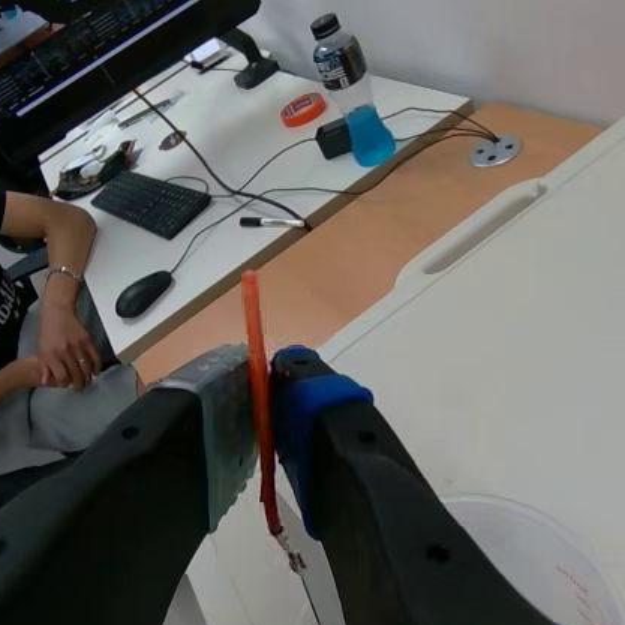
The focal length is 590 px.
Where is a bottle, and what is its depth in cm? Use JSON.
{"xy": [337, 57], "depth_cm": 80.6}
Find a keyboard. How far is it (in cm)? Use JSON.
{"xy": [161, 207], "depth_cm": 110.6}
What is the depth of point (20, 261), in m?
1.299
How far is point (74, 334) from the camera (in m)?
1.034
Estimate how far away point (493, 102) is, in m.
0.914
